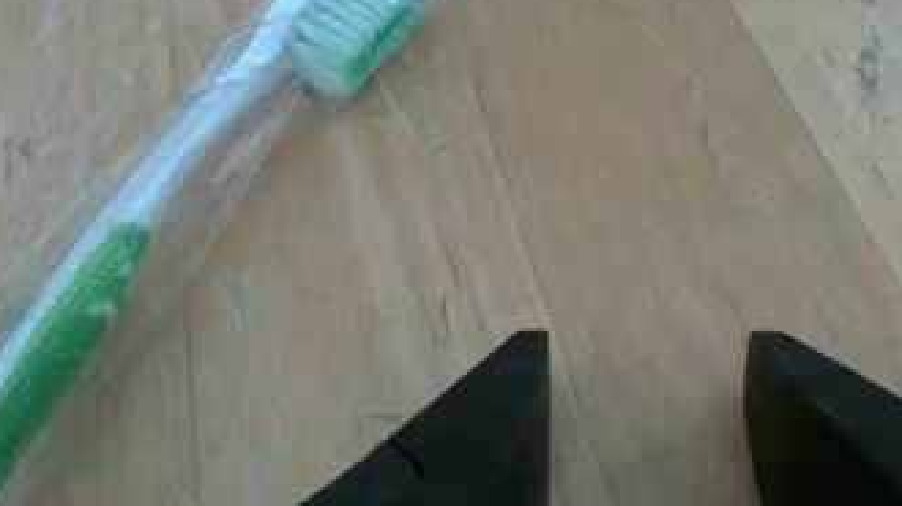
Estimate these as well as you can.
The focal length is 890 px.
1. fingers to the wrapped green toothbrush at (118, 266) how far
0.07 m
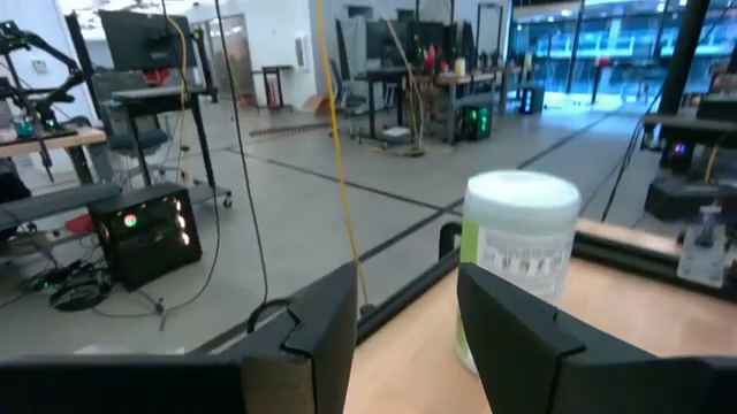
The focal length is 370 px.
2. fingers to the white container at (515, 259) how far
0.26 m
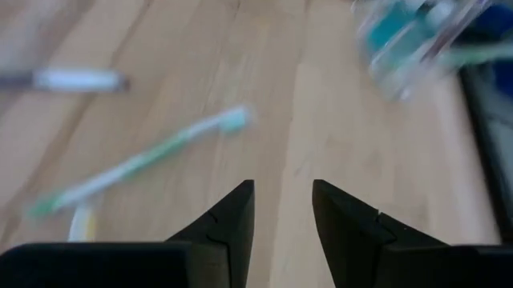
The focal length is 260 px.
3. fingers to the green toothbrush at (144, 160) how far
0.15 m
